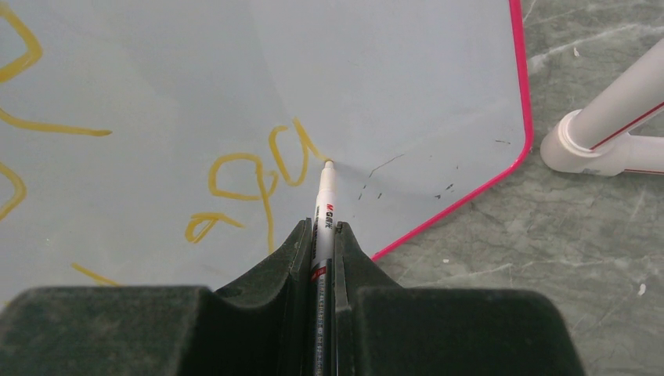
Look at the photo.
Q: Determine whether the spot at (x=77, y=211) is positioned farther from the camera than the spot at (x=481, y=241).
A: No
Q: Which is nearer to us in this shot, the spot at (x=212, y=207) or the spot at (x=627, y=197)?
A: The spot at (x=212, y=207)
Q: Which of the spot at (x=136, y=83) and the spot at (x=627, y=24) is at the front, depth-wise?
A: The spot at (x=136, y=83)
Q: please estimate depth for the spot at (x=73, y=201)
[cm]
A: 15.1 cm
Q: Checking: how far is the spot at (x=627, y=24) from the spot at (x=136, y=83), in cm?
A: 35.6 cm
